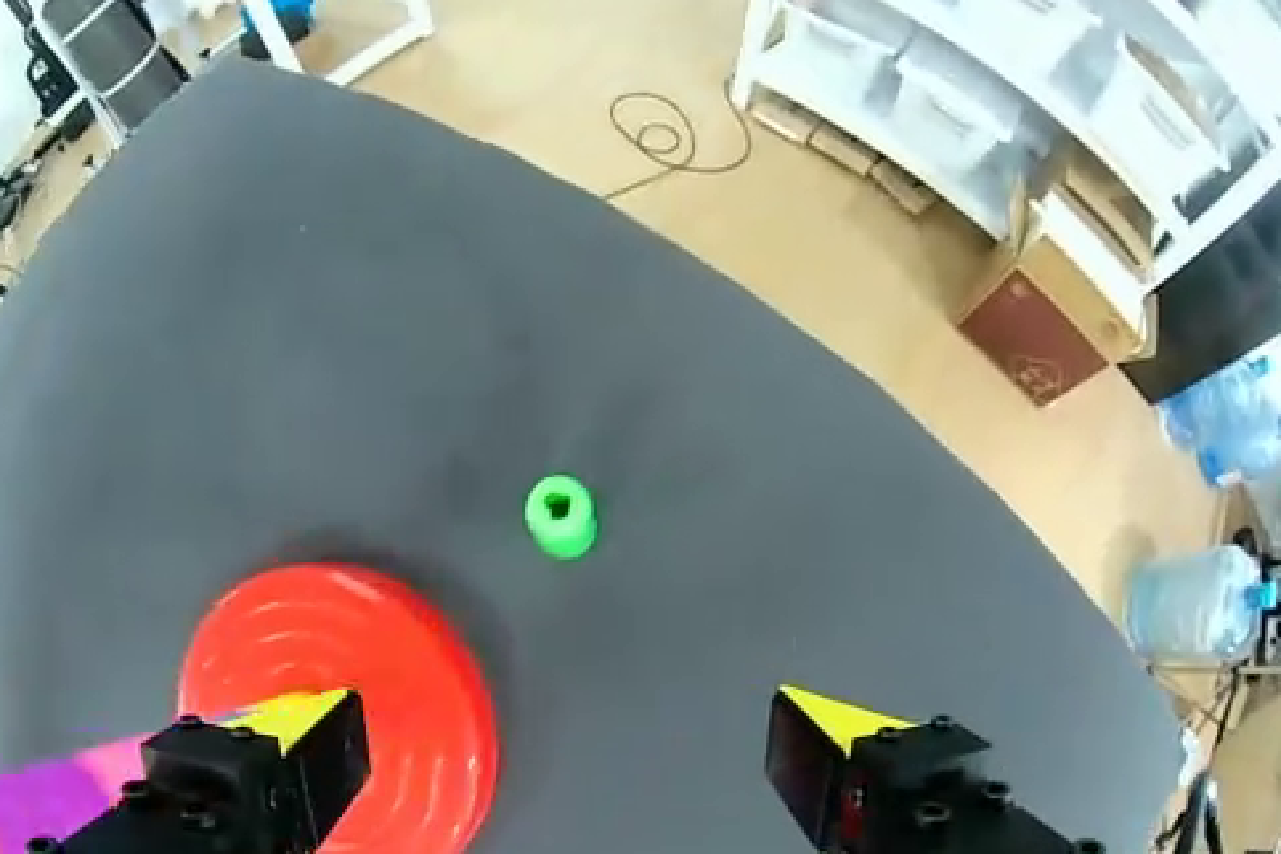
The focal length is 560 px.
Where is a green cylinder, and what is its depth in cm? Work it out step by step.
Pixel: (560, 515)
Edges: (526, 518), (595, 518)
Size in the image = 595 - 526 = 69 px
True size ≈ 2.6 cm
Depth = focal length × true size / size in the image = 560 × 2.6 / 69 = 21.1 cm
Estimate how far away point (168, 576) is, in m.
0.263
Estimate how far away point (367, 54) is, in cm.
124.5
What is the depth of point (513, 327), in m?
0.285
